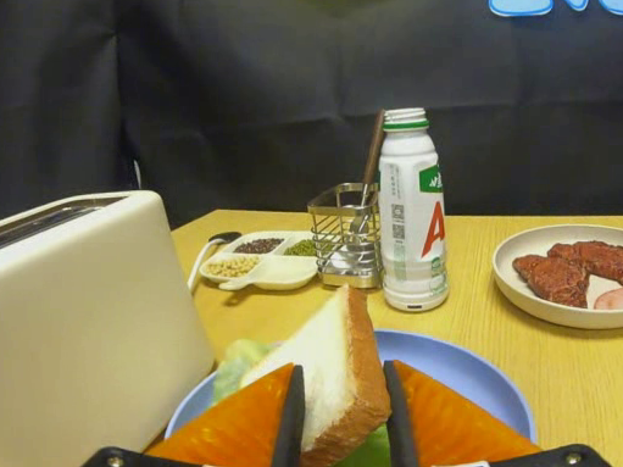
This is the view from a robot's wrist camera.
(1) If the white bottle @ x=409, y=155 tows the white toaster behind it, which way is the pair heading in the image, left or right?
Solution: Right
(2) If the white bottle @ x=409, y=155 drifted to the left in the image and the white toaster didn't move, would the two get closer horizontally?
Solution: Yes
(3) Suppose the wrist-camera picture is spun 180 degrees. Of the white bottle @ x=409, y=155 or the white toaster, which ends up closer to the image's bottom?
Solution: The white bottle
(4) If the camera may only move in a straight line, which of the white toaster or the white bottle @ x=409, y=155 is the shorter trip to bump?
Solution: The white toaster
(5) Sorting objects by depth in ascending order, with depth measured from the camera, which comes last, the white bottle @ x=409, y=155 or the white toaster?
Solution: The white bottle
